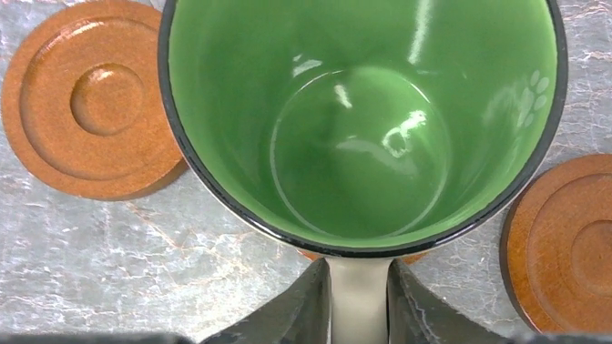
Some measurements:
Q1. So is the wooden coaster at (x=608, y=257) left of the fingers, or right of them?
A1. right

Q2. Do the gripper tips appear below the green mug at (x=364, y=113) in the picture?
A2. Yes.

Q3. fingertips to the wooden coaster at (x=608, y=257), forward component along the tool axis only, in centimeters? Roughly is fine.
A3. About 3 cm, forward only.

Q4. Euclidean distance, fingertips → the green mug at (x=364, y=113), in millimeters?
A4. It measures 64 mm.

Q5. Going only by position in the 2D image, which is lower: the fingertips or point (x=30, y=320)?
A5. Point (x=30, y=320) is lower in the 2D image.

